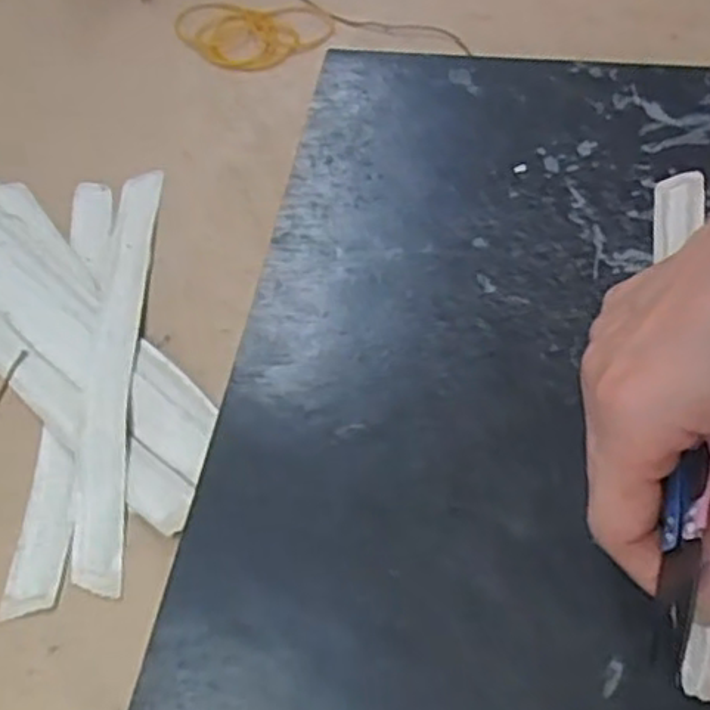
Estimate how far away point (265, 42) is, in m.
0.467
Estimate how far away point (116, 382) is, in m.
0.343
